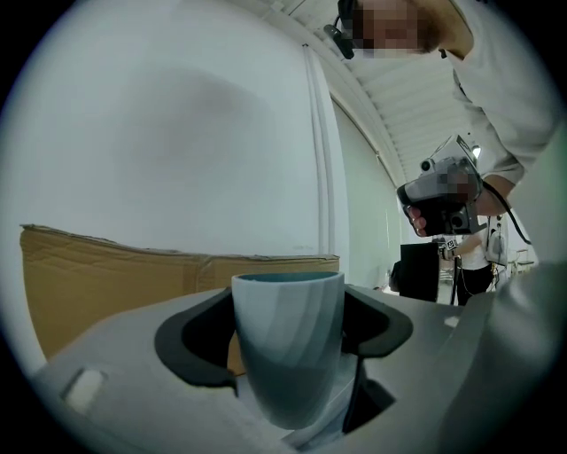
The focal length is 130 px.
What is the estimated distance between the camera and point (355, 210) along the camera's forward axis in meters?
0.98

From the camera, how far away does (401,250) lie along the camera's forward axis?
1073 millimetres

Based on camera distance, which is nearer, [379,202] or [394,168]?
[379,202]

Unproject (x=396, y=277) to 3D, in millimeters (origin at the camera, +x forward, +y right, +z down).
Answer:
(1476, 1556, 718)

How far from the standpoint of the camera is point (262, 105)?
0.28 meters

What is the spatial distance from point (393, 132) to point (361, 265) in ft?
8.08

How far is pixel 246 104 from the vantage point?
0.25 m

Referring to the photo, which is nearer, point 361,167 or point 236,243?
point 236,243

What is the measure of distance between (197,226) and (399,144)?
334.6 centimetres

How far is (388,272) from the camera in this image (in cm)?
169.2

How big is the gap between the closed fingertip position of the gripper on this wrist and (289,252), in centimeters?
17.2

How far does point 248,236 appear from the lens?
9.03 inches

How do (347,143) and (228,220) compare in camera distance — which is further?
(347,143)

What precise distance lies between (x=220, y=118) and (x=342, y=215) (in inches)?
15.83

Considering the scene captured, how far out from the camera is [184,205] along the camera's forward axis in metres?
0.17

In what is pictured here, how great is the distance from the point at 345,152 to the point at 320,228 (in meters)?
1.01

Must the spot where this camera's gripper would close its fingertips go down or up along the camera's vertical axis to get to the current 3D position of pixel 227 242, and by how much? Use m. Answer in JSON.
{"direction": "up", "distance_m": 0.026}

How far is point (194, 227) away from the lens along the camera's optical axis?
175mm

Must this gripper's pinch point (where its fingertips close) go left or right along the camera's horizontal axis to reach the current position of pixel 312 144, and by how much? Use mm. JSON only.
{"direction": "right", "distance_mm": 83}

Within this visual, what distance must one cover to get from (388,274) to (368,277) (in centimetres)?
102.2

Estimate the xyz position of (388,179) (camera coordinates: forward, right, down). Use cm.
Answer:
(237.7, 223.6, -99.3)

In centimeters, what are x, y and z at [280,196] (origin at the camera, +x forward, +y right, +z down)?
(28.7, -0.9, -6.4)

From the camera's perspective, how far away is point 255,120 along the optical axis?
10.53 inches

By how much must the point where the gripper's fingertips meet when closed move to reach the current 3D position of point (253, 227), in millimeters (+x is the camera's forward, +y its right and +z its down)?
(129, -64, -50)

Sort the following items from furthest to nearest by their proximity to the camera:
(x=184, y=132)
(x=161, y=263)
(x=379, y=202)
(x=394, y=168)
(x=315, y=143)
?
(x=394, y=168)
(x=379, y=202)
(x=315, y=143)
(x=184, y=132)
(x=161, y=263)

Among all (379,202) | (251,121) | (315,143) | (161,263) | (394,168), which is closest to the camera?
(161,263)

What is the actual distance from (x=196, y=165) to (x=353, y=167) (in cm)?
123.3
